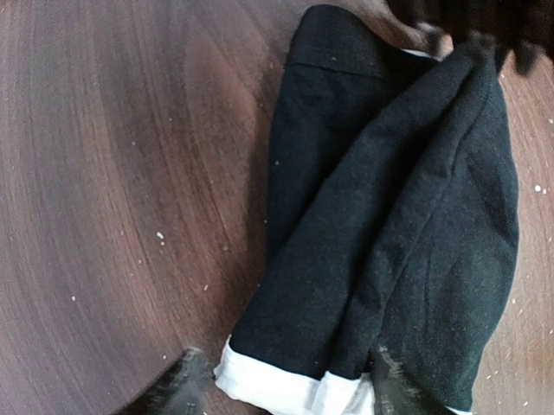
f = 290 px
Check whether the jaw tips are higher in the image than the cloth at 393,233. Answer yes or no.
No.

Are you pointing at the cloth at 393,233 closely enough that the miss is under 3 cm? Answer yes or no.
no

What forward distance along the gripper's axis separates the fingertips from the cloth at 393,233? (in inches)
Approximately 0.6 in.

